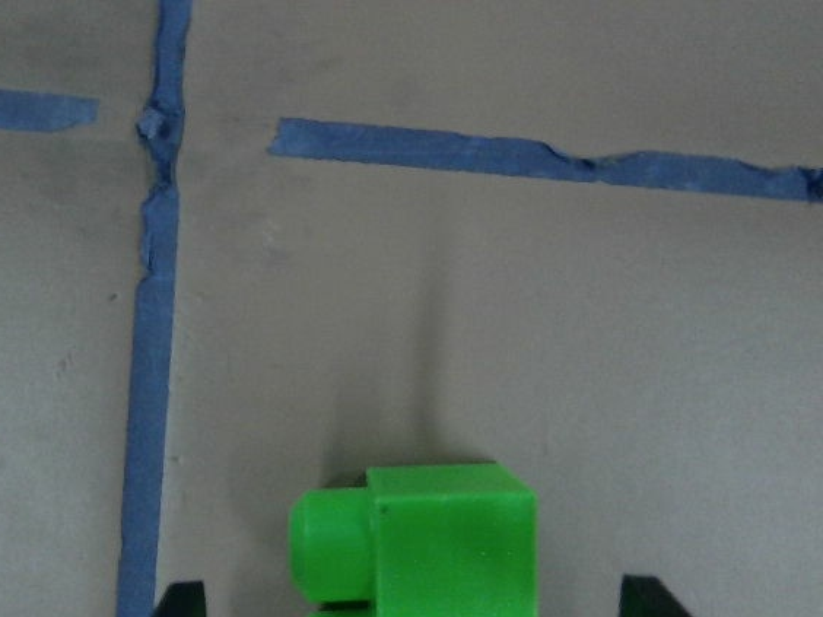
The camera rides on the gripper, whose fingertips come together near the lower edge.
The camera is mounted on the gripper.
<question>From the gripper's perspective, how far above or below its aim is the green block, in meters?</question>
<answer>up: 0.014m</answer>
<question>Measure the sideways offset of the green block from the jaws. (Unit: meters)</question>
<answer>right: 0.004m</answer>
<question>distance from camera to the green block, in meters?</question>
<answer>roughly 0.154m</answer>
